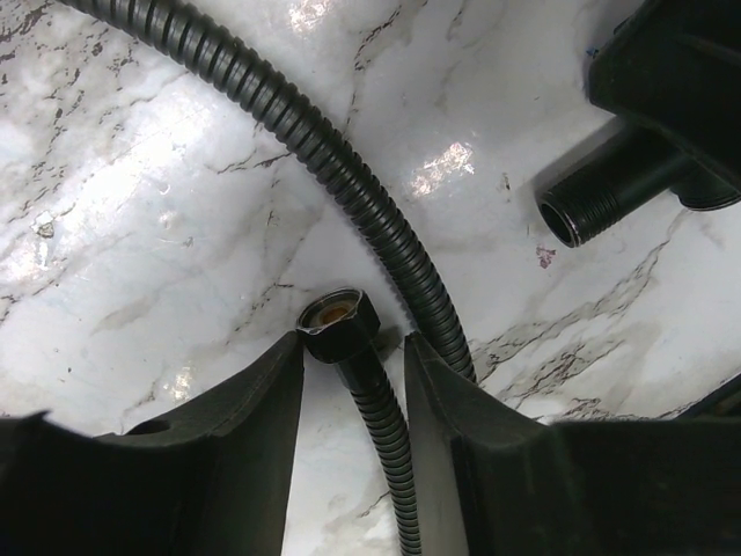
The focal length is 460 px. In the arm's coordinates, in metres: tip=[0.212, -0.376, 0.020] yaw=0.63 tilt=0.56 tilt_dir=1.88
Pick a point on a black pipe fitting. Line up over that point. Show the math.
Black pipe fitting: pixel (340, 324)
Spot straight below the gripper: (354, 340)
Gap right in the picture: about -0.005 m
Gap up in the picture: about 0.011 m
Picture right, in the arm's axes = (cos(yaw), sin(yaw)) = (cos(0.63), sin(0.63)) = (0.808, 0.589)
Picture up, in the arm's axes = (-sin(yaw), cos(yaw)) = (-0.589, 0.808)
Move = gap right * picture right + gap up * picture up = -0.005 * (0.808, 0.589) + 0.011 * (-0.589, 0.808) = (-0.011, 0.006) m
Goal = tip + move = (0.212, -0.376) + (-0.011, 0.006) = (0.201, -0.370) m
Length of the move = sqrt((-0.011)^2 + 0.006^2) = 0.013 m
Lined up before moving (within 0.02 m)? 0.013 < 0.02, so yes
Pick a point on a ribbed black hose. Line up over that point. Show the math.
Ribbed black hose: pixel (170, 26)
Spot straight below the gripper: (354, 340)
Gap right in the picture: about -0.043 m
Gap up in the picture: about 0.090 m
Picture right, in the arm's axes = (cos(yaw), sin(yaw)) = (cos(0.63), sin(0.63)) = (0.808, 0.589)
Picture up, in the arm's axes = (-sin(yaw), cos(yaw)) = (-0.589, 0.808)
Move = gap right * picture right + gap up * picture up = -0.043 * (0.808, 0.589) + 0.090 * (-0.589, 0.808) = (-0.088, 0.047) m
Goal = tip + move = (0.212, -0.376) + (-0.088, 0.047) = (0.124, -0.329) m
Length of the move = sqrt((-0.088)^2 + 0.047^2) = 0.100 m
Lined up before moving (within 0.02 m)? 0.100 >= 0.02, so no
